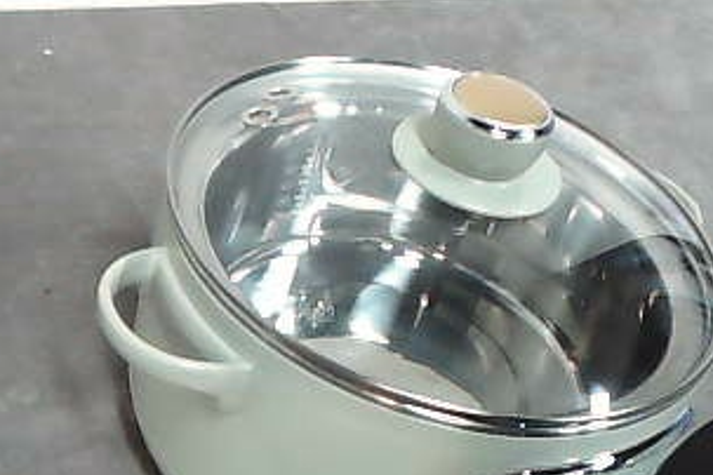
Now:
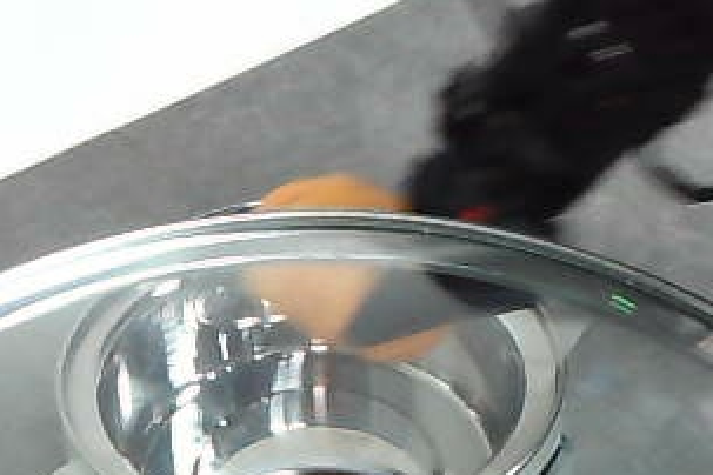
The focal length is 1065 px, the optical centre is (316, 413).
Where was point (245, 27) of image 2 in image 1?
out of view
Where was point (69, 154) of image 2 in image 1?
[215, 8]
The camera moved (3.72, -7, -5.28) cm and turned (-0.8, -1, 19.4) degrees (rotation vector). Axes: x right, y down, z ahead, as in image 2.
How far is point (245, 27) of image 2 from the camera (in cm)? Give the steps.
Same point in image 1: out of view, so can't triangulate
Depth: about 93.8 cm
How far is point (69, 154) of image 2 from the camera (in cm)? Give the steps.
Same point in image 1: (215, 8)
Lens distortion: small
With the camera's turn undone = (215, 8) rotated by (0.8, 1, -19.4) degrees = (101, 46)
Parallax in y = 46 - 154 = -108 px
Pixels from centre = 46 - 413 = -367 px
Depth = (focal length * move down - pixels from centre * move ahead) / parallax = (1065 * (-7) - (-367) * (-5.28)) / (-108) = (-7455 - 1937.76) / (-108) = -9392.76 / (-108) = 87.0 cm
